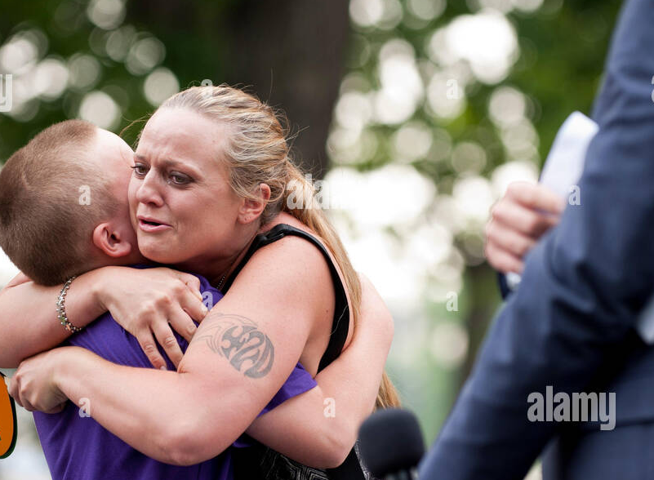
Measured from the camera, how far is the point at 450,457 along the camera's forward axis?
1826 millimetres

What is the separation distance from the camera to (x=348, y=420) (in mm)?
2312

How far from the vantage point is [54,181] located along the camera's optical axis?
231 centimetres

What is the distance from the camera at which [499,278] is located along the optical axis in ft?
6.70

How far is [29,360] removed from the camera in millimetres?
2373

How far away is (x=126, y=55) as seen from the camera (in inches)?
428

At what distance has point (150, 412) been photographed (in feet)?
6.77

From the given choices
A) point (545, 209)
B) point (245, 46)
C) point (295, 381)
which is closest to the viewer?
point (545, 209)

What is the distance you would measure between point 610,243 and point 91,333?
3.70ft

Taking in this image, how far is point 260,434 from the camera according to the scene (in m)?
2.22

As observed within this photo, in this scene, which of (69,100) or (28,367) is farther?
(69,100)

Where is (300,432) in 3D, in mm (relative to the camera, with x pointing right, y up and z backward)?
(-54, -382, -2221)

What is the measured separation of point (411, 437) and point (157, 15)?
7.92m

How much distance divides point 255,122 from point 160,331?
1.73 ft

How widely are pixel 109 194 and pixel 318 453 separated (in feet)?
2.26

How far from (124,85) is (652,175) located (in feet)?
30.6

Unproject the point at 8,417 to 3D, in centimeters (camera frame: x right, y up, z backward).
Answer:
(-72, -40, -252)

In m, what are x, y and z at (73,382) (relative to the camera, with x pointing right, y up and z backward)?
(-0.50, -0.28, -2.21)

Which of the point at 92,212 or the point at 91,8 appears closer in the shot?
the point at 92,212

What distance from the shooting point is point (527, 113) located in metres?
14.4

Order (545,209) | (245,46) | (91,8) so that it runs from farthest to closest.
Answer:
1. (91,8)
2. (245,46)
3. (545,209)

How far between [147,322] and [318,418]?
0.39m

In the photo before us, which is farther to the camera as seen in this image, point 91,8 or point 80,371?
point 91,8
